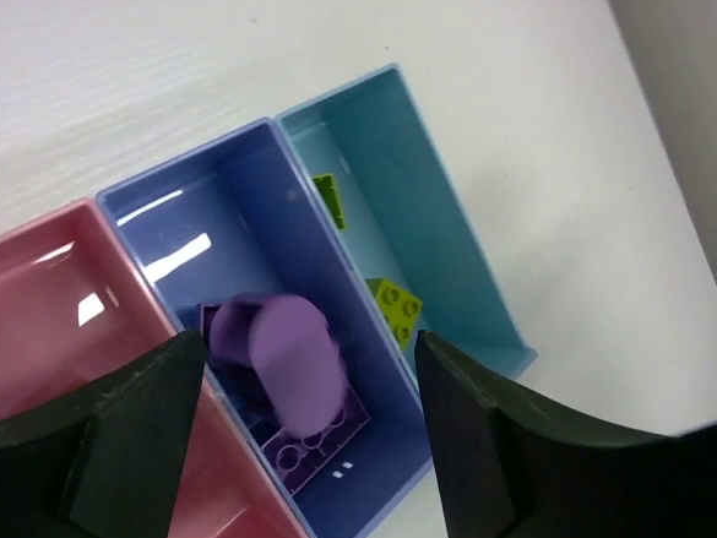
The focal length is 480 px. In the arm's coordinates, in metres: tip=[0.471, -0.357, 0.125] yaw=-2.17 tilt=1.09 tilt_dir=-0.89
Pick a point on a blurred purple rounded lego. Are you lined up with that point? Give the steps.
Blurred purple rounded lego: pixel (291, 356)
Going straight down, the gripper lands at: (258, 344)
Error right in the picture ≈ 0.015 m
Error up in the picture ≈ -0.004 m
Picture right, in the arm's axes = (cos(yaw), sin(yaw)) = (cos(-2.17), sin(-2.17)) = (-0.564, -0.826)
Picture up, in the arm's axes = (-sin(yaw), cos(yaw)) = (0.826, -0.564)
Move = error right · picture right + error up · picture up = 0.015 · (-0.564, -0.826) + (-0.004) · (0.826, -0.564) = (-0.012, -0.010) m
New position = tip + move = (0.471, -0.357) + (-0.012, -0.010) = (0.459, -0.367) m
Length of the move = √((-0.012)² + (-0.010)²) = 0.016 m
Lined up (within 0.02 m)? 0.016 < 0.02, so yes
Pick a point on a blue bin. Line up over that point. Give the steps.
Blue bin: pixel (190, 233)
Going straight down, the gripper lands at: (258, 344)
Error right in the picture ≈ -0.015 m
Error up in the picture ≈ 0.055 m
Picture right, in the arm's axes = (cos(yaw), sin(yaw)) = (cos(-2.17), sin(-2.17)) = (-0.564, -0.826)
Picture up, in the arm's axes = (-sin(yaw), cos(yaw)) = (0.826, -0.564)
Move = error right · picture right + error up · picture up = -0.015 · (-0.564, -0.826) + 0.055 · (0.826, -0.564) = (0.054, -0.019) m
New position = tip + move = (0.471, -0.357) + (0.054, -0.019) = (0.525, -0.376) m
Length of the move = √(0.054² + (-0.019)²) = 0.057 m
Lined up before moving (within 0.02 m)? 0.057 ≥ 0.02, so no
